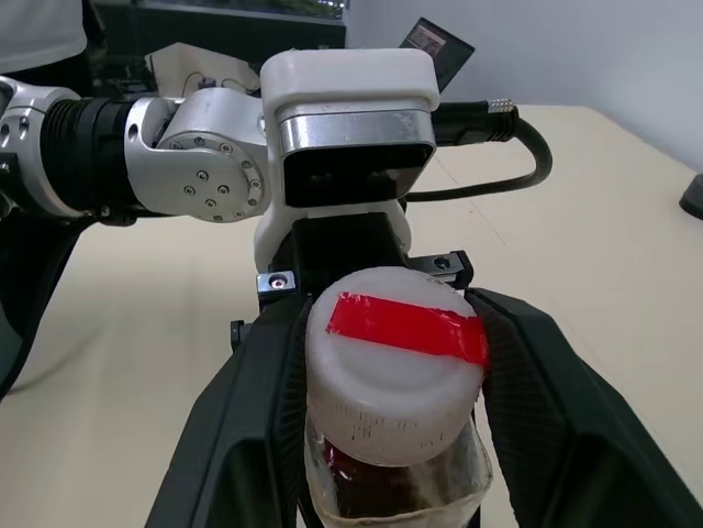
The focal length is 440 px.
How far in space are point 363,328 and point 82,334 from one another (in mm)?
293

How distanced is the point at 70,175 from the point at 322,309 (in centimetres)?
19.3

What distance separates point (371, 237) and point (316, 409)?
0.07 m

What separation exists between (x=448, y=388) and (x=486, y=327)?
0.050ft

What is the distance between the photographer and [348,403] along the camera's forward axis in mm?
80

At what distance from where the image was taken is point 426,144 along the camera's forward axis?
0.377 feet

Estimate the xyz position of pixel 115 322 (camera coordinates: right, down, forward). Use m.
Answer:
(-0.169, 0.044, 0.316)

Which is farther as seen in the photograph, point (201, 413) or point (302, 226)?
point (302, 226)

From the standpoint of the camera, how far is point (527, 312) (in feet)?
0.26

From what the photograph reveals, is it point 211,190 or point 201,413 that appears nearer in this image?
point 201,413

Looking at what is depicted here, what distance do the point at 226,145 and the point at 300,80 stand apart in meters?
0.11

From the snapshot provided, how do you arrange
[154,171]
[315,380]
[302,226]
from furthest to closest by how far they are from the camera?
[154,171]
[302,226]
[315,380]

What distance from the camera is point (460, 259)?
15.2 centimetres

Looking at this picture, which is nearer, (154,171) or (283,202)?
(283,202)

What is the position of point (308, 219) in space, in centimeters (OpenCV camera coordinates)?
(-1.3, -1.5, 15.3)

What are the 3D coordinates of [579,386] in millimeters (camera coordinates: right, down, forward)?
(35, 19, 64)

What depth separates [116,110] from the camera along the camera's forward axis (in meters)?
0.22

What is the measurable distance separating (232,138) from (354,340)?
0.502 feet

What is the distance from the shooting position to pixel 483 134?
15.1cm

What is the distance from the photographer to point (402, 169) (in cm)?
12.7

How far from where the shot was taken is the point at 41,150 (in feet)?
0.70

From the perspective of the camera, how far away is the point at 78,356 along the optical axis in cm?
29.1

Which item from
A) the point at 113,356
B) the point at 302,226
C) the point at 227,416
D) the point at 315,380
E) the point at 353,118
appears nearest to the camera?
the point at 227,416
